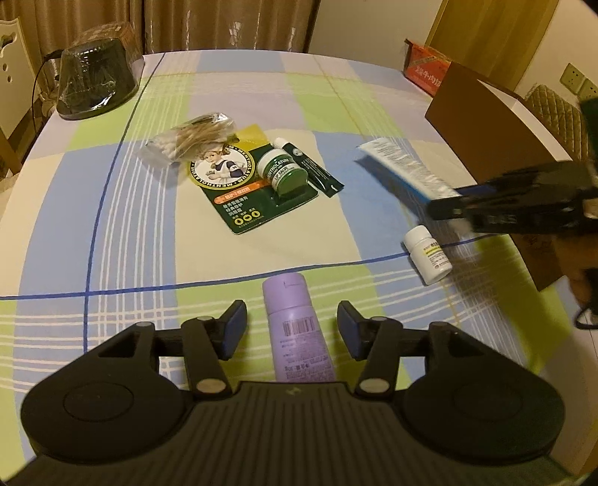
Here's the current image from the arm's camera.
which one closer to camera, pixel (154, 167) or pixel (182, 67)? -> pixel (154, 167)
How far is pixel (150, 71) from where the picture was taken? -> 13.2 inches
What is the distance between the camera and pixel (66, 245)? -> 6.6 inches
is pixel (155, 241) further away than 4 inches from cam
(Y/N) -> Y
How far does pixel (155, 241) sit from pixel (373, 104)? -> 14.0 inches
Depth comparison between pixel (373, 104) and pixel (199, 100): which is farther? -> pixel (373, 104)
